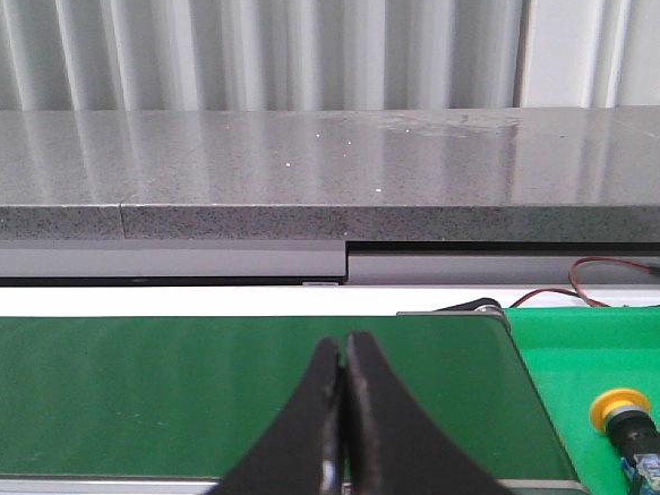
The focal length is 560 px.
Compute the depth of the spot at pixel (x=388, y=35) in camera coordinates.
99.9 cm, roughly.

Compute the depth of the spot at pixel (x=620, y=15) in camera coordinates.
98.8 cm, roughly.

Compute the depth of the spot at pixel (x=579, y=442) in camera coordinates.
37.9 cm, roughly.

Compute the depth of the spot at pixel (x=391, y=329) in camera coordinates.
38.2 cm, roughly.

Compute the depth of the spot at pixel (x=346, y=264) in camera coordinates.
59.0 cm, roughly.

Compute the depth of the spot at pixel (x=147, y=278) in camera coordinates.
59.9 cm, roughly.

